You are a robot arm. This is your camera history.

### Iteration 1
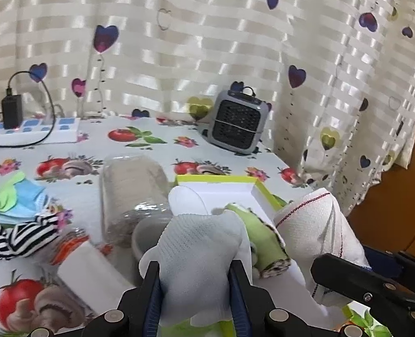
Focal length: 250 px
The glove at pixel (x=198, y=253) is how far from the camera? 10.2 centimeters
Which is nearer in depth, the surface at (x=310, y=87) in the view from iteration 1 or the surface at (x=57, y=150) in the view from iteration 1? the surface at (x=57, y=150) in the view from iteration 1
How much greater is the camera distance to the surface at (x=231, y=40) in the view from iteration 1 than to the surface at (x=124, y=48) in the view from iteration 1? 8.0 centimeters

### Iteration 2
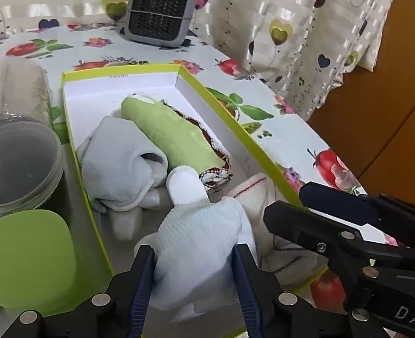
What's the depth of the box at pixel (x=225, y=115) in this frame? 25.2 centimeters
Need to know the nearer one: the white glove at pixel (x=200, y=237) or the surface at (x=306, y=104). the white glove at pixel (x=200, y=237)
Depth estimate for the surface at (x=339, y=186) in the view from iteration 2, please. 28.7 centimeters
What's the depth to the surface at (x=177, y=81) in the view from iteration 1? 59.7 centimeters
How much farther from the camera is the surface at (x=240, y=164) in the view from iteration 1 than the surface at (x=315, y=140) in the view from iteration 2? 21.2 centimeters
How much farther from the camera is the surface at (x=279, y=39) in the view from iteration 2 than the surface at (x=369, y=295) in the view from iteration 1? 52.6 centimeters
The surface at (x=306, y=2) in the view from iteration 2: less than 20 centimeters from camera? no
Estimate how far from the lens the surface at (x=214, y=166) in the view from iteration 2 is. 18.4 centimeters
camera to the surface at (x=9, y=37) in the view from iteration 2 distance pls 34.3 centimeters
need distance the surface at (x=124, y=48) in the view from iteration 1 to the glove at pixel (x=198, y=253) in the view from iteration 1 52.8 centimeters
